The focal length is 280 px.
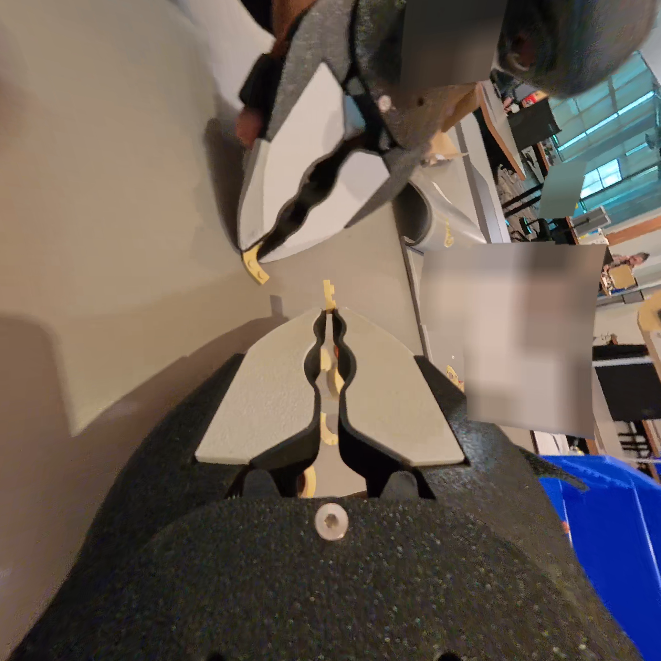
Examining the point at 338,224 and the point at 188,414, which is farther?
the point at 338,224

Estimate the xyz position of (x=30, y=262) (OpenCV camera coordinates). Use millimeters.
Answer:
(-113, -26, 104)

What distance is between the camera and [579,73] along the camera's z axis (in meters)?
0.087

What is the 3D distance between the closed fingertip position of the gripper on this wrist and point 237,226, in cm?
7.2

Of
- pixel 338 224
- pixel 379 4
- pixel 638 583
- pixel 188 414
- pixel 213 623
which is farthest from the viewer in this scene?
pixel 638 583

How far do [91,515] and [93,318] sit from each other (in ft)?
0.237

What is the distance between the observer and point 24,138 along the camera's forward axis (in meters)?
0.113

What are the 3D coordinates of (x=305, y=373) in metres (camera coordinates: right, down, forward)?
(-0.008, 0.014, 0.087)

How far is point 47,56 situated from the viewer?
0.416 feet

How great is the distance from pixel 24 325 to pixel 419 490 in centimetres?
13.9

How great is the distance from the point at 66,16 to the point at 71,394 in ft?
0.607

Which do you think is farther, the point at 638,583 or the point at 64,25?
the point at 638,583

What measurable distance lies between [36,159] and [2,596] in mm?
153

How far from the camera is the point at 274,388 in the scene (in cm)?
8.2

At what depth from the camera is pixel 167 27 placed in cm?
17.5

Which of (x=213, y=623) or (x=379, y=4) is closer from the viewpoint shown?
(x=213, y=623)

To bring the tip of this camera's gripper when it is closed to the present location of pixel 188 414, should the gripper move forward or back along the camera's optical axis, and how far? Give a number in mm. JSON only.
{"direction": "back", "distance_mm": 71}

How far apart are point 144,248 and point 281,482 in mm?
124

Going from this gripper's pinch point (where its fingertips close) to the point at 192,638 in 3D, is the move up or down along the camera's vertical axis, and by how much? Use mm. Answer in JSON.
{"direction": "down", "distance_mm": 51}

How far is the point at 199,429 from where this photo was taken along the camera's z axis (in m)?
0.070

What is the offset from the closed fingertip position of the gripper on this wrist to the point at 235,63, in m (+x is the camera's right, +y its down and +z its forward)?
(-0.071, -0.189, 0.062)

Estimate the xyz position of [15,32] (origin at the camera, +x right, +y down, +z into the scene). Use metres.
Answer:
(-0.137, -0.130, 0.121)

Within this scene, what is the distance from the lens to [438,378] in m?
0.087

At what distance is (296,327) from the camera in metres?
0.110

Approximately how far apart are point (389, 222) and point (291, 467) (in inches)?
10.92

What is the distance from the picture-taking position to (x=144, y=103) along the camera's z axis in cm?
15.1

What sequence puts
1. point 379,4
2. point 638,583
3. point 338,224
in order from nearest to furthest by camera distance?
point 379,4, point 338,224, point 638,583
